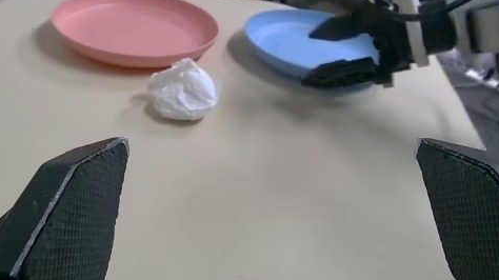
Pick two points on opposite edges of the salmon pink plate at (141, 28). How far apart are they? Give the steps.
Physical span ≈ 18.5 cm
Edge pixels: (52, 23), (217, 34)
Span in the image = √((217 - 52)² + (34 - 23)²) = 165 px
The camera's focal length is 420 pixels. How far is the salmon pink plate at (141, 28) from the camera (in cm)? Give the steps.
Depth = focal length × physical span / span in the image = 420 × 18.5 / 165 = 47.1 cm
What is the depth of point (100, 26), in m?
0.494
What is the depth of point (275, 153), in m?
0.350
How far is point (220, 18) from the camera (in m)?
0.585
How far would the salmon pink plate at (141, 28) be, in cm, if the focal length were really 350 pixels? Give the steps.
Depth = focal length × physical span / span in the image = 350 × 18.5 / 165 = 39.2 cm
